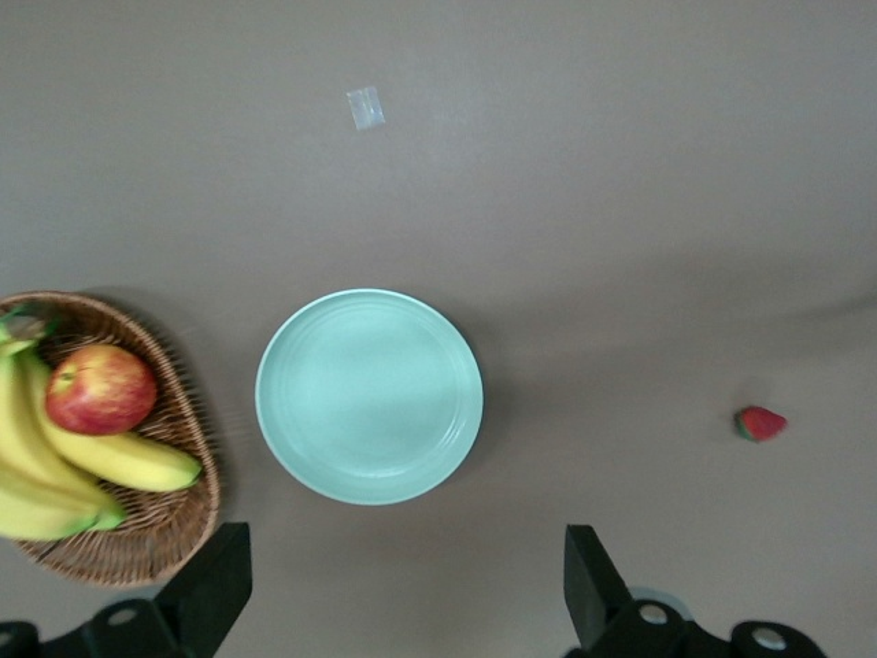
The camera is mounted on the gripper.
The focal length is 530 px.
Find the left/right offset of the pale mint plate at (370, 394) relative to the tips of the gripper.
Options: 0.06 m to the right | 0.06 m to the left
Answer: 0.06 m to the left
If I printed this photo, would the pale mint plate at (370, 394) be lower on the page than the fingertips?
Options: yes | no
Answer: no
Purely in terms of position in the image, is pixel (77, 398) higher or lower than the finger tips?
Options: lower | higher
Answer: higher
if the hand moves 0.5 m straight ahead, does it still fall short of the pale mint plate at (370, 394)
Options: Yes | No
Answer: No
